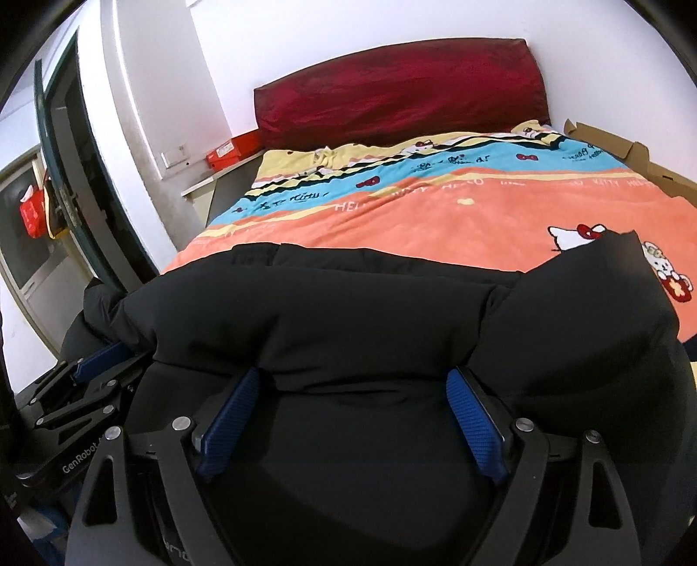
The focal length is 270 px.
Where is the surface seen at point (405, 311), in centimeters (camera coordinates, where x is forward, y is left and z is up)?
(11.3, -2.2, -0.6)

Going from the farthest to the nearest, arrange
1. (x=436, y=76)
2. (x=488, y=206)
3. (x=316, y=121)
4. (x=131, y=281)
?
(x=131, y=281), (x=316, y=121), (x=436, y=76), (x=488, y=206)

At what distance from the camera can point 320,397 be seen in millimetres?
115

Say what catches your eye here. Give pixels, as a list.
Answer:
- doorway (65, 173)

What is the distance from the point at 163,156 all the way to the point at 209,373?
1.294 m

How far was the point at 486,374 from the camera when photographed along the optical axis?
0.321ft

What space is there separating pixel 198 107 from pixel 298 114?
0.615 m

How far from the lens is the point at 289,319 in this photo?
0.376 feet

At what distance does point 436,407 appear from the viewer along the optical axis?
10.6cm

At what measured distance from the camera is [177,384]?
4.57 inches

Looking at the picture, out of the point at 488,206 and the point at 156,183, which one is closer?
the point at 488,206

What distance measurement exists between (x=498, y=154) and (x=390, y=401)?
877mm

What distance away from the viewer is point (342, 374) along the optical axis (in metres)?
0.113

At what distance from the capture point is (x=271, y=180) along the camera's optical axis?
107.0 centimetres

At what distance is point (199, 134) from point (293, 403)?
1558 millimetres

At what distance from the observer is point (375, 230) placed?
1.533 ft

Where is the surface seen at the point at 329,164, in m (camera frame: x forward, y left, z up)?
(1.031, 0.108, 0.564)

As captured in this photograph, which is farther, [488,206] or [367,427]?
[488,206]
